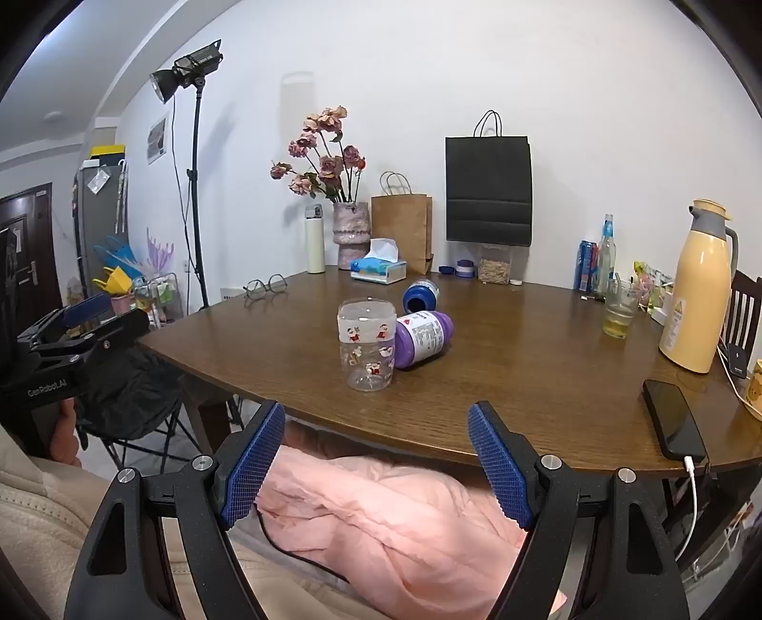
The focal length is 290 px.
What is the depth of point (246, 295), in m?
0.73
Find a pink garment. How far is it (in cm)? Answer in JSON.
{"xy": [381, 525], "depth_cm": 20.1}
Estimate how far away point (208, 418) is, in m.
0.55
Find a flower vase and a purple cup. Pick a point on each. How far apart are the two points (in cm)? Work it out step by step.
Flower vase: at (351, 234), depth ≈ 94.9 cm
Purple cup: at (422, 337), depth ≈ 35.7 cm
Offset in the image plane ≈ 34.5 cm
Depth offset = 94.9 − 35.7 = 59.2 cm
Distance = √(offset in the image plane² + depth offset²) = √(34.5² + 59.2²) = 68.5 cm
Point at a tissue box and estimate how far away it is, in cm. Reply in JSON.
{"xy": [376, 274], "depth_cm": 80.2}
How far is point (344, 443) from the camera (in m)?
0.36
